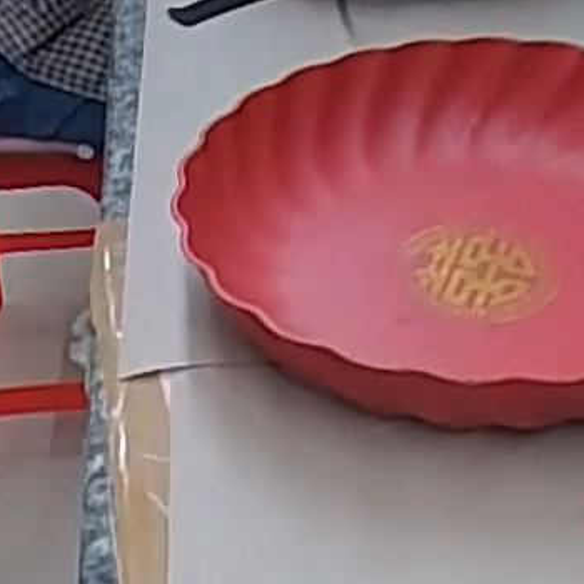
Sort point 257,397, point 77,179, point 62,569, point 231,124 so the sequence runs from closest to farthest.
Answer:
1. point 257,397
2. point 231,124
3. point 77,179
4. point 62,569

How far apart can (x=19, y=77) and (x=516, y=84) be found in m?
0.711

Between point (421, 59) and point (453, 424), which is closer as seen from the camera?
point (453, 424)

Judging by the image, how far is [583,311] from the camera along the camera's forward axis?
1.664 ft

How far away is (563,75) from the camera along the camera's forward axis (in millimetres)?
597

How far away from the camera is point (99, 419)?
1.566 ft

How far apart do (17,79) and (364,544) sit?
2.891ft

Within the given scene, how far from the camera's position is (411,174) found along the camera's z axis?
0.587 meters

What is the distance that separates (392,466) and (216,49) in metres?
0.422

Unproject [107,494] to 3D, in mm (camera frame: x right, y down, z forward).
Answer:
(-67, 73, 447)

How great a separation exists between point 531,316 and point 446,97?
0.151 meters

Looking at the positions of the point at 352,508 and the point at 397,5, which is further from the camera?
the point at 397,5

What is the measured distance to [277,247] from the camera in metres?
0.542

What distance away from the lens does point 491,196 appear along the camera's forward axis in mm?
586

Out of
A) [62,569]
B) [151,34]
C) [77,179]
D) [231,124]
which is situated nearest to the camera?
[231,124]

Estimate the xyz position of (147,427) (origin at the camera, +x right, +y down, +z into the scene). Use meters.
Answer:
(-0.055, 0.052, 0.469)

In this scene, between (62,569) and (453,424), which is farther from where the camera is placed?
(62,569)

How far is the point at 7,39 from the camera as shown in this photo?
118.0cm

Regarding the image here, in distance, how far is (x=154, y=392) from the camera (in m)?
0.485

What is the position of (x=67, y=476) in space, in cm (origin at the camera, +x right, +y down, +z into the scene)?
(-27.9, 22.9, 153.0)

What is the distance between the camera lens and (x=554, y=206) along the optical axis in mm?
581

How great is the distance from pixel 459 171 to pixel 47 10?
28.04 inches

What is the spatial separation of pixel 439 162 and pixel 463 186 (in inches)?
0.75
